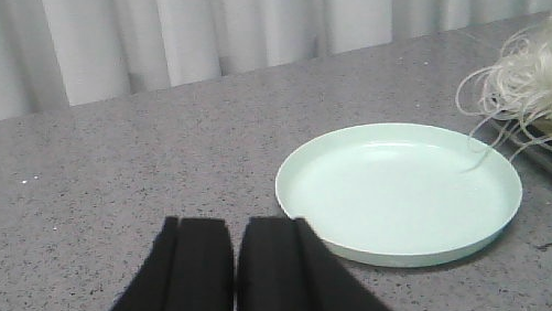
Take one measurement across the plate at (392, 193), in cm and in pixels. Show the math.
Physical span ≈ 17.8 cm
Edges: (277, 195), (521, 195)
Apparent span = 521 - 277 = 244 px
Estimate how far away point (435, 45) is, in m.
0.72
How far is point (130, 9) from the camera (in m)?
0.72
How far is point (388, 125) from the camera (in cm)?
50.6
